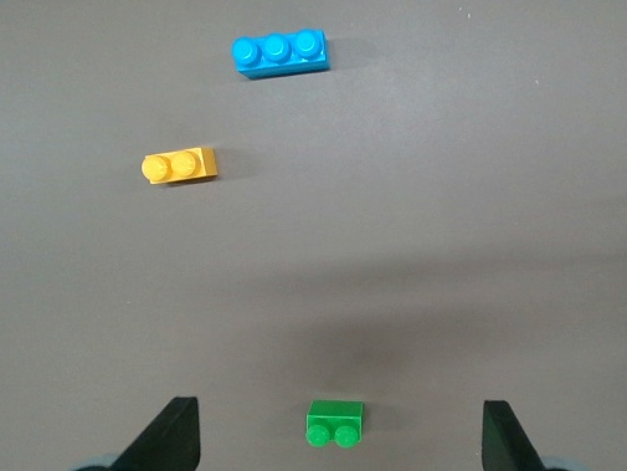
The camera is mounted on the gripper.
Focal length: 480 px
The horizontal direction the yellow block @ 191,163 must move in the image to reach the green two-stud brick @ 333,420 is right.
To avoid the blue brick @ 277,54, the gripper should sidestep right.
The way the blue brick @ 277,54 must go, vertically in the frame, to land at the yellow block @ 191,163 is down.
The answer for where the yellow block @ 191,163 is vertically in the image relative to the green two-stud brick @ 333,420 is up.
